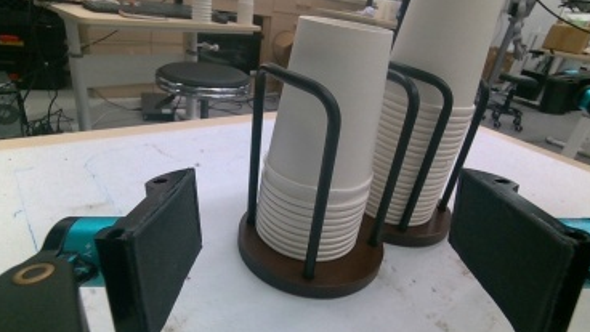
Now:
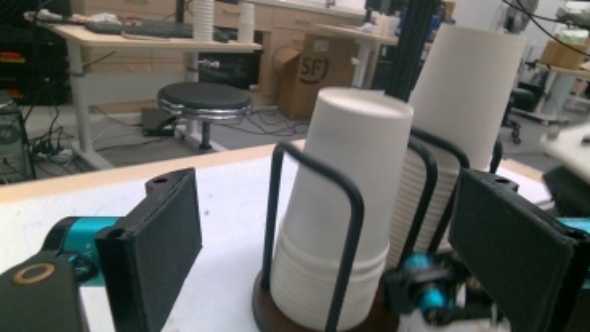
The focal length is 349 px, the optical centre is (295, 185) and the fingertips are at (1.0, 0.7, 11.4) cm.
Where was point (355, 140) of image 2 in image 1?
[335, 57]
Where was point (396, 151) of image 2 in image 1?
[377, 69]
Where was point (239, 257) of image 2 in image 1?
[227, 201]
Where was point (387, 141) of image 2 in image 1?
[367, 57]
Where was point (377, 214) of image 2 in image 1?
[357, 137]
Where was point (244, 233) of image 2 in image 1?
[233, 182]
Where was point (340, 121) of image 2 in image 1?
[320, 37]
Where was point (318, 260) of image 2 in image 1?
[299, 185]
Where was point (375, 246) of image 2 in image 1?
[357, 173]
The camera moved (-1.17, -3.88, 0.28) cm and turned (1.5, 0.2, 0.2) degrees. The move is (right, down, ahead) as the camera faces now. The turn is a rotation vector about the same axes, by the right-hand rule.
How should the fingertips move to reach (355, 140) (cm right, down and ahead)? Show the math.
Match in image 1: (335, 57)
Lens distortion: small
With the camera's turn undone = (335, 57) rotated by (-1.5, -0.2, -0.2) degrees = (333, 67)
Shift in y = 67 − 140 = -73 px
Pixels from centre = 67 − 185 = -118 px
Depth = (focal length × move down − pixels from centre × move ahead) / shift = (349 × (-3.88) − (-118) × 0.28) / (-73) = (-1354.12 − (-33.04)) / (-73) = -1321.08 / (-73) = 18.1 cm
Right of the camera = (x − centre x) × depth / focal length = (355 − 295) × 18.1 / 349 = 3.1 cm
Down from the camera = (y − centre y) × depth / focal length = (140 − 185) × 18.1 / 349 = -2.3 cm
From the fingertips = (right, down, depth) − fingertips = (3.1, -2.3, 18.1) − (1.0, 0.7, 11.4) = (2.1, -3.0, 6.7) cm
Between the fingers? no
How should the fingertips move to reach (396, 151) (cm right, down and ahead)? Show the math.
Match in image 1: (377, 69)
Lens distortion: small
With the camera's turn undone = (377, 69) rotated by (-1.5, -0.2, -0.2) degrees = (375, 79)
Shift in y = 79 − 151 = -72 px
Pixels from centre = 79 − 185 = -106 px
Depth = (focal length × move down − pixels from centre × move ahead) / shift = (349 × (-3.88) − (-106) × 0.28) / (-72) = (-1354.12 − (-29.68)) / (-72) = -1324.44 / (-72) = 18.4 cm
Right of the camera = (x − centre x) × depth / focal length = (396 − 295) × 18.4 / 349 = 5.3 cm
Down from the camera = (y − centre y) × depth / focal length = (151 − 185) × 18.4 / 349 = -1.8 cm
From the fingertips = (right, down, depth) − fingertips = (5.3, -1.8, 18.4) − (1.0, 0.7, 11.4) = (4.3, -2.5, 7.0) cm
Between the fingers? no
